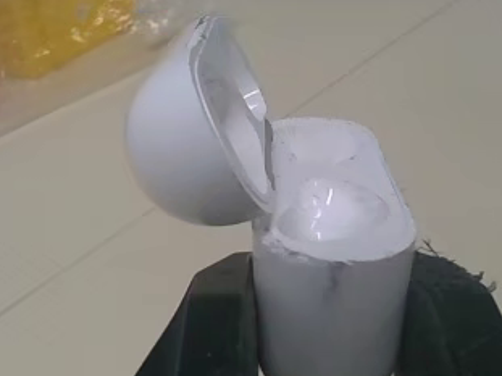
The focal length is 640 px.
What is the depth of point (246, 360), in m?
0.068
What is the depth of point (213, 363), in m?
0.067
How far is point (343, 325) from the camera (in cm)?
7.5
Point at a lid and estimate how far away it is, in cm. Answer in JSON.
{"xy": [197, 118], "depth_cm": 7.2}
